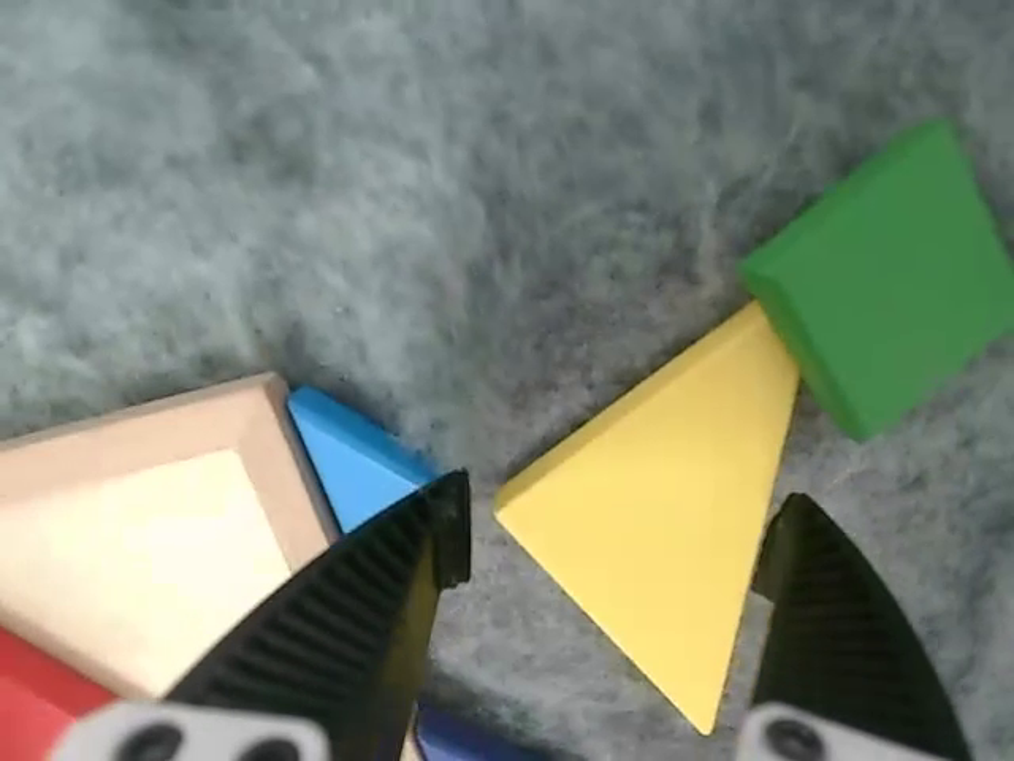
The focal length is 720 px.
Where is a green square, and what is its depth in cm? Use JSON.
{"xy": [884, 286], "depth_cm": 10.9}
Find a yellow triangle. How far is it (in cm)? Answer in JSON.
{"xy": [642, 511], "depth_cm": 12.7}
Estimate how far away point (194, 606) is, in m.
0.143
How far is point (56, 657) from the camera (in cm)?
15.4
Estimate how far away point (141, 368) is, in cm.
13.4
